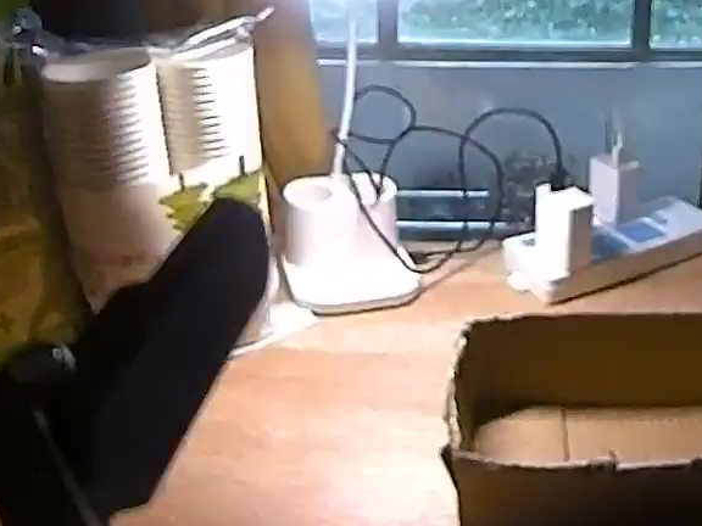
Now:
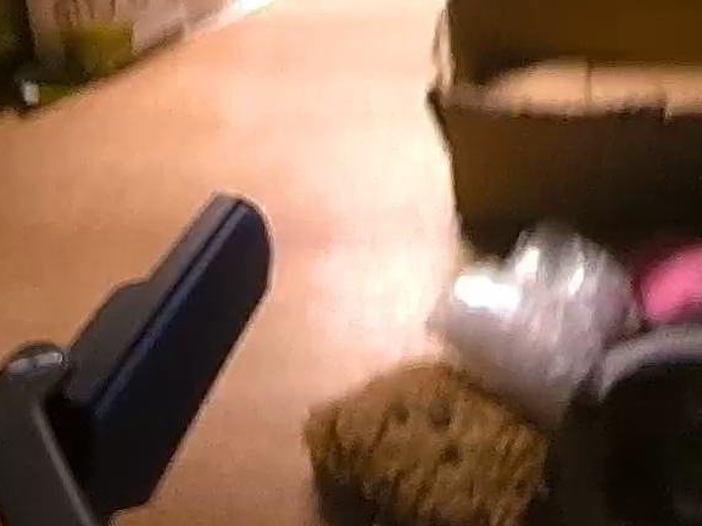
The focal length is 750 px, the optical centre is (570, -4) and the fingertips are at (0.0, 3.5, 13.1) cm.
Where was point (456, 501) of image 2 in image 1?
out of view
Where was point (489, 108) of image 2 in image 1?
[487, 462]
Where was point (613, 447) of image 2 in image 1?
out of view
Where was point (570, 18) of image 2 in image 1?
[550, 372]
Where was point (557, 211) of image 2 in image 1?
out of view
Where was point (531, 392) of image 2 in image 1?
out of view
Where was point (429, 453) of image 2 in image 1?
out of view
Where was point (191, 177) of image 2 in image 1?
[247, 482]
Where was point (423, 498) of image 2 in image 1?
out of view
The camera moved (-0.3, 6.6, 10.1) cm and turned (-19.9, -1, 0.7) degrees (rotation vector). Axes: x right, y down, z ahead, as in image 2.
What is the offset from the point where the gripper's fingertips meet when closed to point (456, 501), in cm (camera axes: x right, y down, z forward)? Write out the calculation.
In image 1: out of view, so can't triangulate
Depth ~ 15.8 cm
Right of the camera ~ -2.9 cm
Down from the camera ~ 12.9 cm
Offset = (right, down, depth) - fingertips = (-2.9, 12.9, 15.8) - (0.0, 3.5, 13.1) = (-2.9, 9.4, 2.7) cm
Would closing now pinch that exact spot? no
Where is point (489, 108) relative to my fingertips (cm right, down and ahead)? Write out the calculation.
In image 1: (487, 462)
Lens distortion: too large to triangulate
Depth ~ 24.8 cm
Right of the camera = (x - centre x) * depth / focal length = (489 - 570) * 24.8 / 750 = -2.7 cm
Down from the camera = (y - centre y) * depth / focal length = (108 - (-4)) * 24.8 / 750 = 3.7 cm
Offset = (right, down, depth) - fingertips = (-2.7, 3.7, 24.8) - (0.0, 3.5, 13.1) = (-2.7, 0.2, 11.7) cm
Would closing now pinch that exact spot? no
